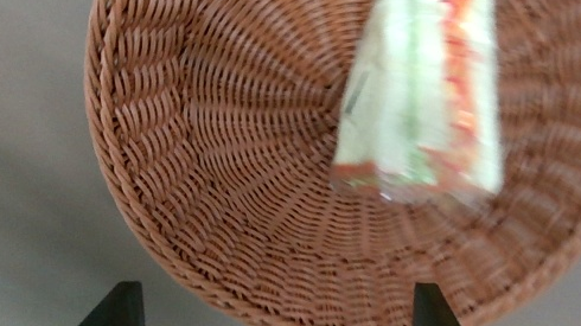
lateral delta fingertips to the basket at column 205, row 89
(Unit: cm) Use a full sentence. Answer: To line the gripper up with the basket at column 205, row 89, it needs to move 5.6 cm left.
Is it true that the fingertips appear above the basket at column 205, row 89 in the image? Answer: No.
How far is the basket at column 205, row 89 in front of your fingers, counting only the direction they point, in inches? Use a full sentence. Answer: The approach-axis offset between the TCP and the basket at column 205, row 89 is 5.3 in.
